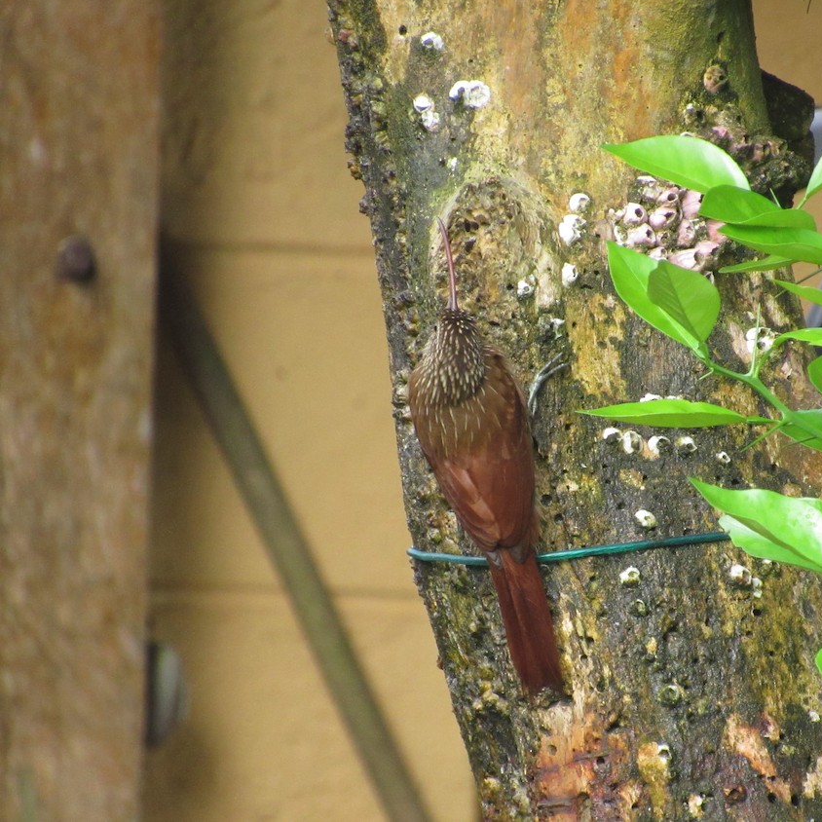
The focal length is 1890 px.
How far from the camera would you say the bird is?
88.6 cm
Tell me the distance from the viewpoint to the green wire.
90.6 cm
Pixel (708, 600) — depth?
89.6 cm
Estimate how far from the lens pixel (485, 387) is.
91.0 cm
Can you measure the bird @ (489, 475) to pixel (503, 257)?
10.9 cm
i need the depth for pixel (503, 257)
91.8 cm
distance camera pixel (717, 120)
94.1 cm
